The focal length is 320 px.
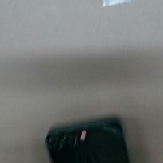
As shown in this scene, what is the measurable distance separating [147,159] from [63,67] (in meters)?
0.120

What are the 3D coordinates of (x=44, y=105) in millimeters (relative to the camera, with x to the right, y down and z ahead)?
(-35, 23, 295)

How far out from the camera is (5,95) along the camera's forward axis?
29.5 centimetres

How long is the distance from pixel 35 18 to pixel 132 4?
85 millimetres

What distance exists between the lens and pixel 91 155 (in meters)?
0.282

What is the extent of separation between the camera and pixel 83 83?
0.289m

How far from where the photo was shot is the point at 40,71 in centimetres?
28.9

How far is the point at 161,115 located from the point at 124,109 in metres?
0.035

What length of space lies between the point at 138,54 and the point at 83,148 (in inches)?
3.84

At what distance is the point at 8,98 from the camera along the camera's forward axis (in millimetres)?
296

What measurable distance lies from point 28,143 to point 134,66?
0.409 feet

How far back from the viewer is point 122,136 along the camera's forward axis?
0.277 m

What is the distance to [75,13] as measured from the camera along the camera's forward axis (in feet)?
0.907

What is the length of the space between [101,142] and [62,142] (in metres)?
0.035

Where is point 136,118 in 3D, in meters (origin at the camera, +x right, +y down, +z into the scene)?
(0.052, 0.035, 0.293)

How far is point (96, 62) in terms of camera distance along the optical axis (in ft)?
0.932

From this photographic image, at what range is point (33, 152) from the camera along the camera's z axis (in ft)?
1.003

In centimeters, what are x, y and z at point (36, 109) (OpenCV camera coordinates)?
(-4.2, 2.6, 29.6)
